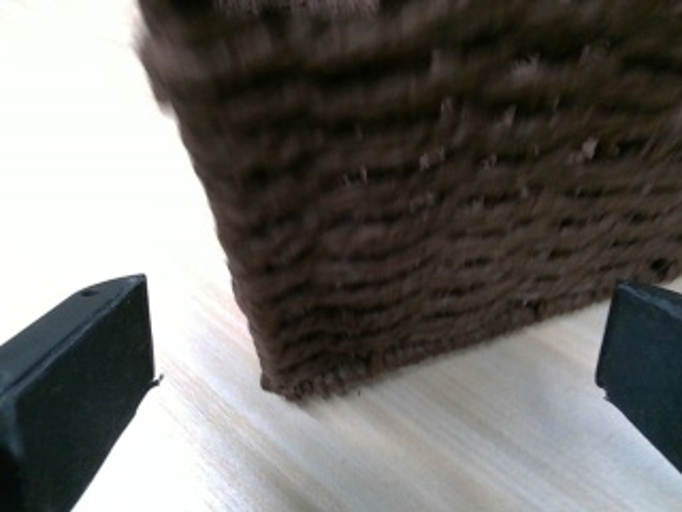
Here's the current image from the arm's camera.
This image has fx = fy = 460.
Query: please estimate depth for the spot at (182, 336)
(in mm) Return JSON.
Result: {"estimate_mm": 155}
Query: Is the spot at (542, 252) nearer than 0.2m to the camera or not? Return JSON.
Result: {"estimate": true}
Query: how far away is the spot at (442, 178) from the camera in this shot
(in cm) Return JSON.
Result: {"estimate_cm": 8.6}
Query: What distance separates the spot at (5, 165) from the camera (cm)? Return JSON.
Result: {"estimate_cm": 21.1}
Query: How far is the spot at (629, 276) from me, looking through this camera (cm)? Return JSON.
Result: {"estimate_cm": 14.7}
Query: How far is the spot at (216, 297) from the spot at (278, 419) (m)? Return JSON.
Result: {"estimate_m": 0.049}
